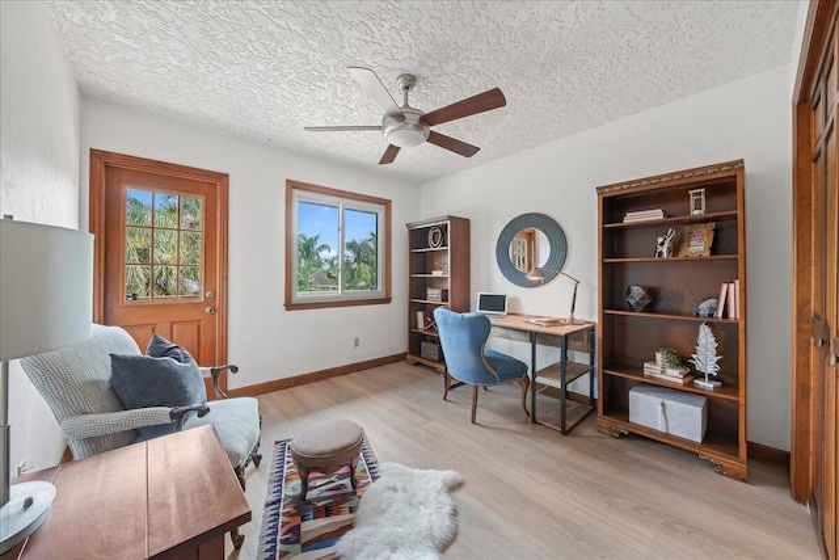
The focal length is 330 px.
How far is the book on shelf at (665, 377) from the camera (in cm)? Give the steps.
Edge pixels: (643, 375), (692, 379)
Physical size: about 32.8 cm
Size in the image = sqrt((692 - 643)^2 + (379 - 375)^2) = 49 px
Distance = focal length * physical size / size in the image = 330 * 32.8 / 49 = 220.9 cm
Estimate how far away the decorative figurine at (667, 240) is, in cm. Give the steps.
Edge pixels: (670, 227), (662, 258)
Physical size: about 22.3 cm
Size in the image = sqrt((670 - 662)^2 + (258 - 227)^2) = 32 px
Distance = focal length * physical size / size in the image = 330 * 22.3 / 32 = 230.0 cm
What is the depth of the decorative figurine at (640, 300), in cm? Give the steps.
Edge pixels: (625, 298), (652, 299)
Physical size: about 20.2 cm
Size in the image = sqrt((652 - 625)^2 + (299 - 298)^2) = 27 px
Distance = focal length * physical size / size in the image = 330 * 20.2 / 27 = 246.9 cm
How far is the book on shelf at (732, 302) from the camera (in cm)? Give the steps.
Edge pixels: (733, 282), (731, 319)
Physical size: about 23.5 cm
Size in the image = sqrt((733 - 731)^2 + (319 - 282)^2) = 37 px
Distance = focal length * physical size / size in the image = 330 * 23.5 / 37 = 209.6 cm
